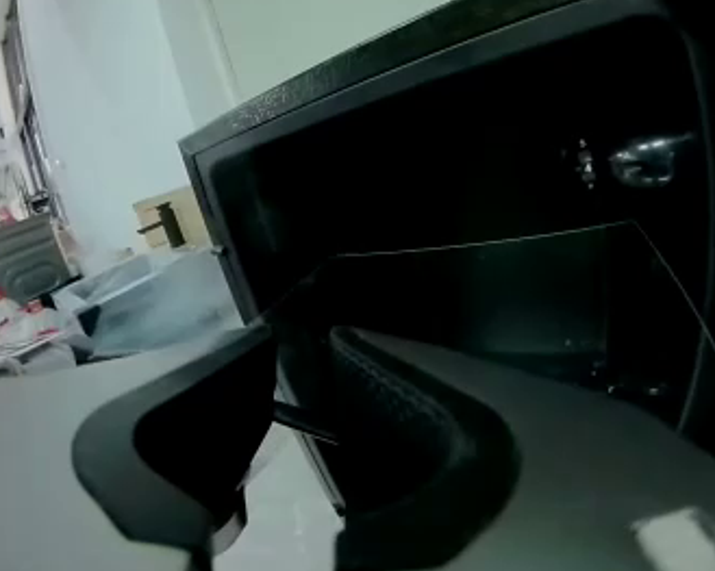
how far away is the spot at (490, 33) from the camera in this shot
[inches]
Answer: The camera is 4.2in from the spot at (490, 33).
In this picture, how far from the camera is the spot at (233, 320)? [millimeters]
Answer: The spot at (233, 320) sits about 1015mm away.
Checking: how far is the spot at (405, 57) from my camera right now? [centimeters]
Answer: It's 12.7cm away.
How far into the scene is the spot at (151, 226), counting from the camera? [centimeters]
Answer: Its depth is about 99.4cm.
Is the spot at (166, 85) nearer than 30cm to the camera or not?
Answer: No.
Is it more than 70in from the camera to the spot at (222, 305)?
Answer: No.
